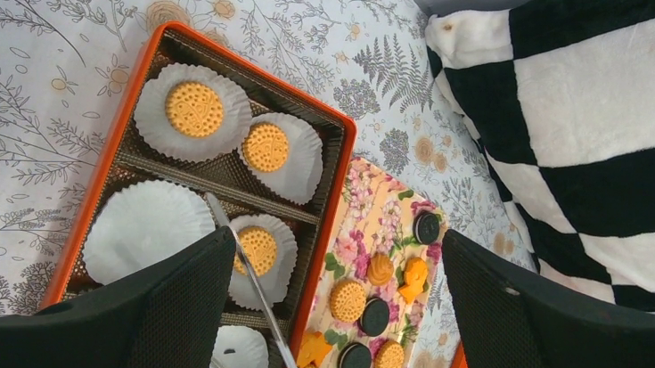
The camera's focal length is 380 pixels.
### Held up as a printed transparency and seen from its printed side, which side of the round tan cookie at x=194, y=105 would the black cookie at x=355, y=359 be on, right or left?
right

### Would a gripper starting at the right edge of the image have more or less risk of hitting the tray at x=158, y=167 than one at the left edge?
less

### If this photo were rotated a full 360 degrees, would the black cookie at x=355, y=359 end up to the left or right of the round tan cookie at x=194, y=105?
right

